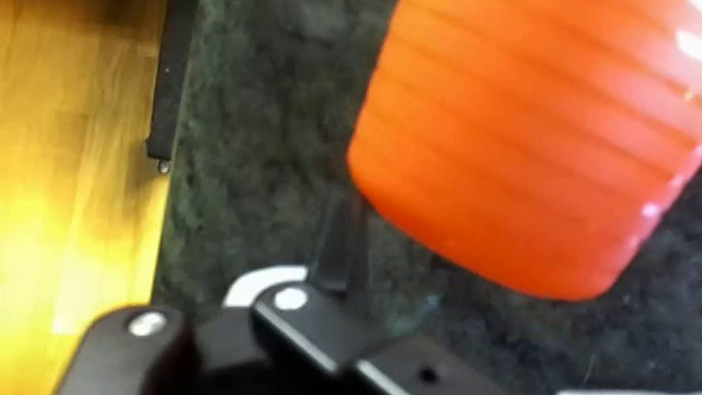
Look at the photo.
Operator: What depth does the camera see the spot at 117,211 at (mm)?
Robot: ~1160 mm.
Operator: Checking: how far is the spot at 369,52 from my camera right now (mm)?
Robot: ~188 mm.
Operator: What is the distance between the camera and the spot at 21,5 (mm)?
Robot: ~1151 mm.
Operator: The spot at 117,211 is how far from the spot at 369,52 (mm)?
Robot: ~1027 mm.
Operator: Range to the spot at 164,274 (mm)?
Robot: ~199 mm.
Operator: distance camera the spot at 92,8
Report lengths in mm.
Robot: ~1141 mm.
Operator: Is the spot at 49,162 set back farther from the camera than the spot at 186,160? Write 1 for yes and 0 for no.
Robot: 1
